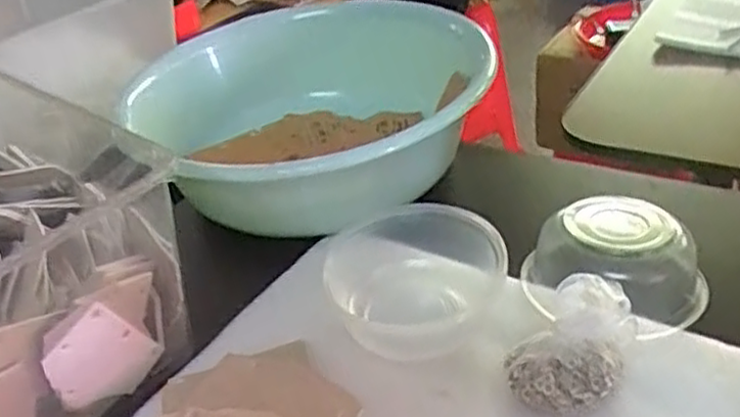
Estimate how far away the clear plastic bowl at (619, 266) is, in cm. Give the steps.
Edges: (520, 281), (706, 281)
Real span ≈ 11.5 cm
Apparent span = 706 - 520 = 186 px
Focal length ≈ 740 px
Depth = focal length × real span / apparent span = 740 × 11.5 / 186 = 45.8 cm
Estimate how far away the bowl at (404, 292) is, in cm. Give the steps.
Edges: (322, 279), (505, 279)
Real span ≈ 11.4 cm
Apparent span = 505 - 322 = 183 px
Depth = focal length × real span / apparent span = 740 × 11.4 / 183 = 46.1 cm
